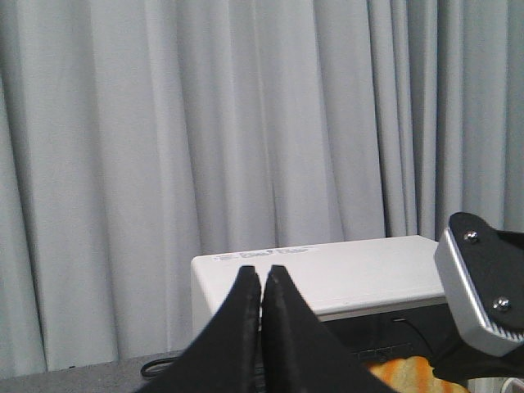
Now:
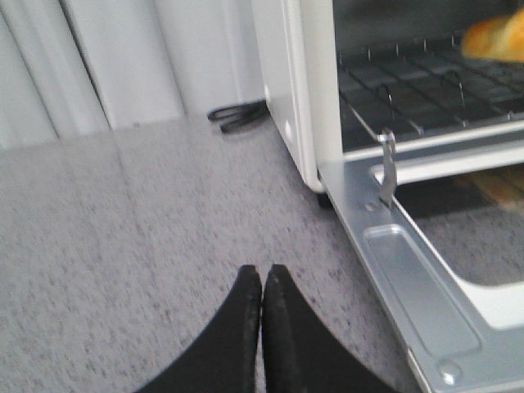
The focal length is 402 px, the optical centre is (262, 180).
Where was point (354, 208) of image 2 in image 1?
out of view
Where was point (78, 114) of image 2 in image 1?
[20, 358]
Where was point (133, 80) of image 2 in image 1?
[78, 331]
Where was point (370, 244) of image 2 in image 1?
out of view
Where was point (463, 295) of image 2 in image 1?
out of view
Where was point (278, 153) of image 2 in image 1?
out of view
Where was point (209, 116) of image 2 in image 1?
[142, 371]
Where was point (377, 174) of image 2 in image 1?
out of view
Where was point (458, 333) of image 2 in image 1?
out of view
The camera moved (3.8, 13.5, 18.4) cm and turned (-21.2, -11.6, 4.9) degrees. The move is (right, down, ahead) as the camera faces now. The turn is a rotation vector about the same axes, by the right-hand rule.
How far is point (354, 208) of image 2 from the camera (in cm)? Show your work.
Same point in image 1: out of view, so can't triangulate
Depth ≈ 21.4 cm
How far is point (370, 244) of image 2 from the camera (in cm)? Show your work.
Same point in image 1: out of view, so can't triangulate
Depth ≈ 18.6 cm
